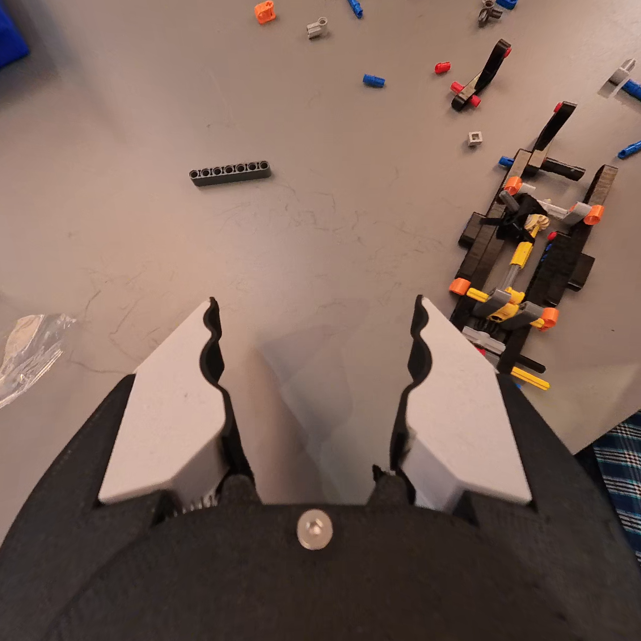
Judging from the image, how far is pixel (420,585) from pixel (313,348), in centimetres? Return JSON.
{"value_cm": 14.1}
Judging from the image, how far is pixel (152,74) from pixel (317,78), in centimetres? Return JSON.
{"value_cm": 12.9}
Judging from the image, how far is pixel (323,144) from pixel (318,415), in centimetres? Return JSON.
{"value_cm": 18.7}
